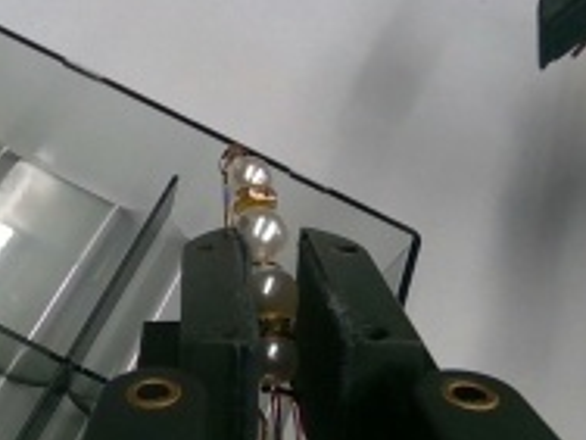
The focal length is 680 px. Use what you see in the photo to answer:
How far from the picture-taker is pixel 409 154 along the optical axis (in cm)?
25.3

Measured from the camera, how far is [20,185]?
7.42 inches

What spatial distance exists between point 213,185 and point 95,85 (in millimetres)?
40

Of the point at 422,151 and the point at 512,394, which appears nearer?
the point at 512,394

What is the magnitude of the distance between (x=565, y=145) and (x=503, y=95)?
32 millimetres

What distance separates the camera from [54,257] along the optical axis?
180 millimetres

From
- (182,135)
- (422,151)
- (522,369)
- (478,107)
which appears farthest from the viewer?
(478,107)

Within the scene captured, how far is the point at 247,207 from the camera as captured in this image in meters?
0.099

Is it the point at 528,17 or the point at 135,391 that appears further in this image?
the point at 528,17

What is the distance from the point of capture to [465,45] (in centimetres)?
30.4

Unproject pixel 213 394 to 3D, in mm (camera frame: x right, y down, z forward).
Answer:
(-9, 20, 75)

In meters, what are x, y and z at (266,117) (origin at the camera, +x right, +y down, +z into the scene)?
(-0.010, -0.036, 0.239)

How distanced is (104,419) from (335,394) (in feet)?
0.089

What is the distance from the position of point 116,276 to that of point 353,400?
103 millimetres

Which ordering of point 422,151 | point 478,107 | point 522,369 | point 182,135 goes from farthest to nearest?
point 478,107 → point 422,151 → point 522,369 → point 182,135

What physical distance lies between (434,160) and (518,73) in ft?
0.256

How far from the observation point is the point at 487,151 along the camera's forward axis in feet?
0.883

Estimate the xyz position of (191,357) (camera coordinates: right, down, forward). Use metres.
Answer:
(-0.011, 0.015, 0.074)

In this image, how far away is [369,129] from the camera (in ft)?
0.830

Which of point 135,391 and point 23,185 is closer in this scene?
point 135,391

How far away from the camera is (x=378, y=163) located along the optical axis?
0.245 meters

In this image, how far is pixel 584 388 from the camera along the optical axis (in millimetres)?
221

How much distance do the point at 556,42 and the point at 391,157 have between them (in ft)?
0.222
